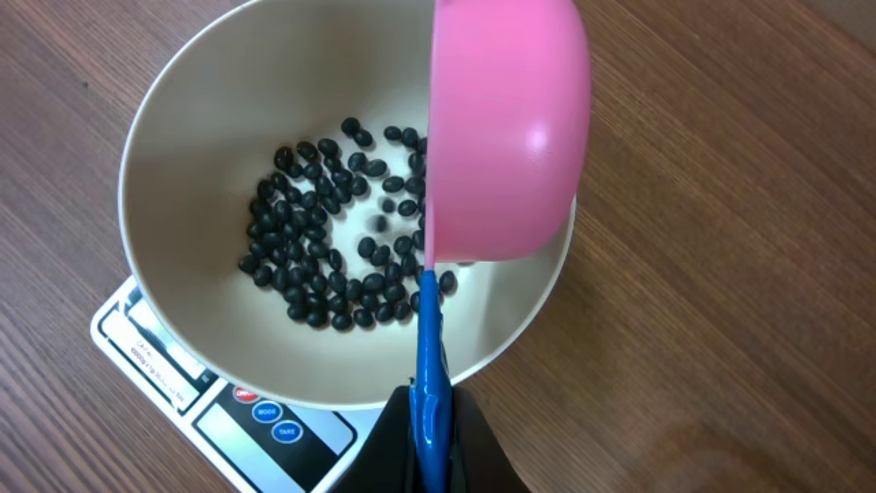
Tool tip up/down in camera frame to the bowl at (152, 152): Up
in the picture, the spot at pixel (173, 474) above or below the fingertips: Below
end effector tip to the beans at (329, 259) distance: 14 centimeters
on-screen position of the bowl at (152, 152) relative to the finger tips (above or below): Above
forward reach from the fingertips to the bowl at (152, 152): 9 centimeters
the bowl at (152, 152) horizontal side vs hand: Left
